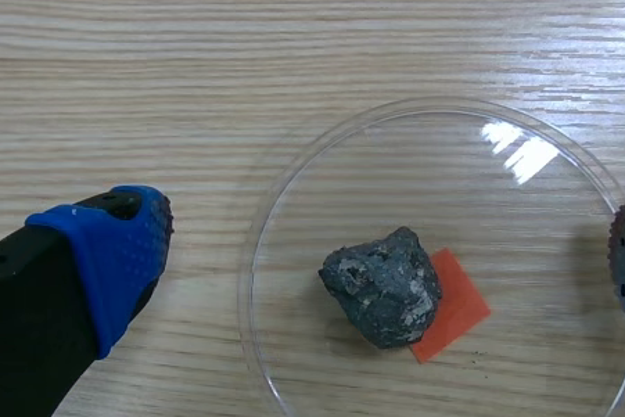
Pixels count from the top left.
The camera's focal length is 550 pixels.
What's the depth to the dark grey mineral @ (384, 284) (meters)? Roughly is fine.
0.11
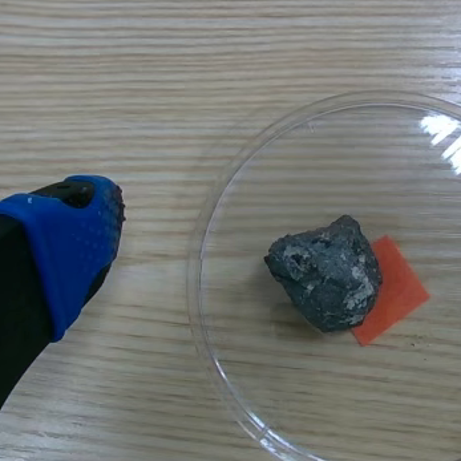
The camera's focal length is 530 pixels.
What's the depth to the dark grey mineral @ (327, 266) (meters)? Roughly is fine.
0.11
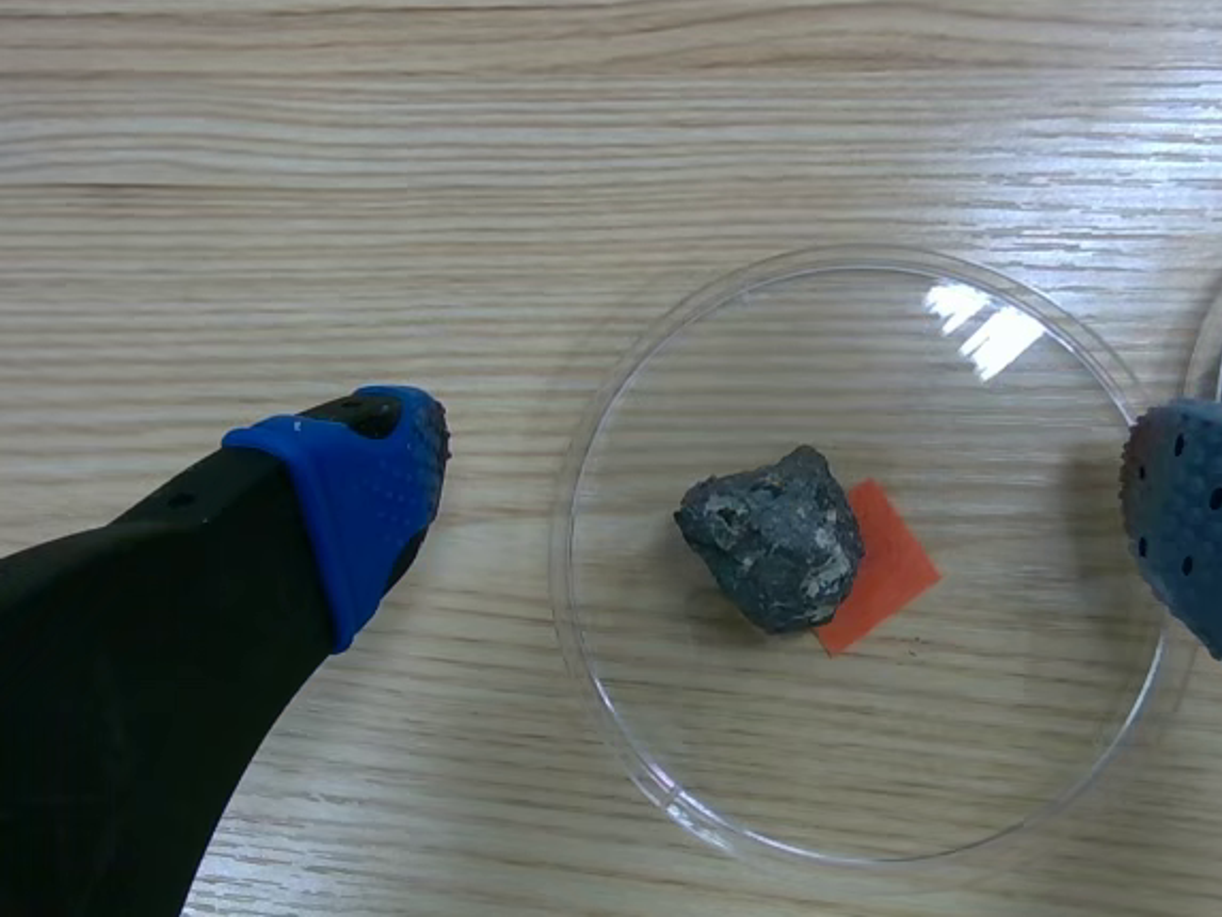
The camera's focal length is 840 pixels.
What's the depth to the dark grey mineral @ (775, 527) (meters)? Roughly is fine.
0.11
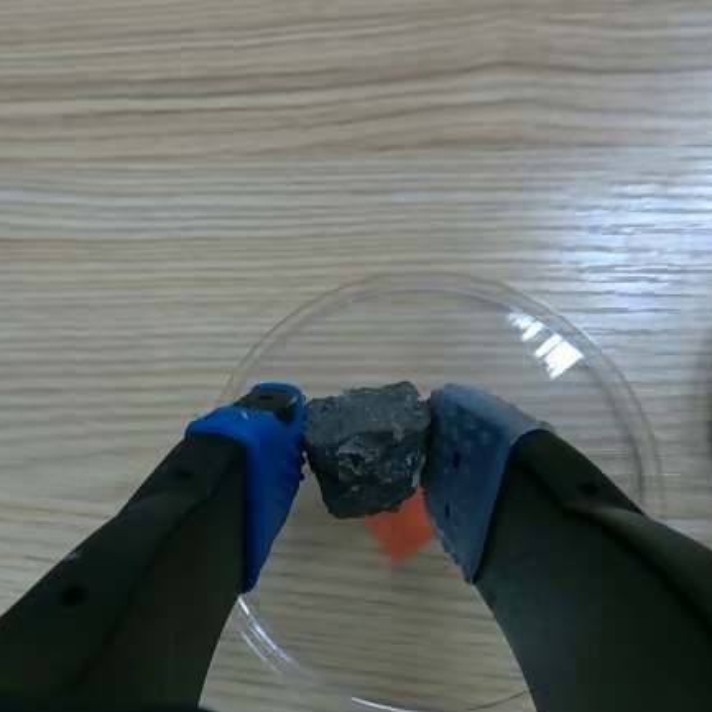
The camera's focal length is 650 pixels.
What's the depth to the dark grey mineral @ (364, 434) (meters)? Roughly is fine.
0.13
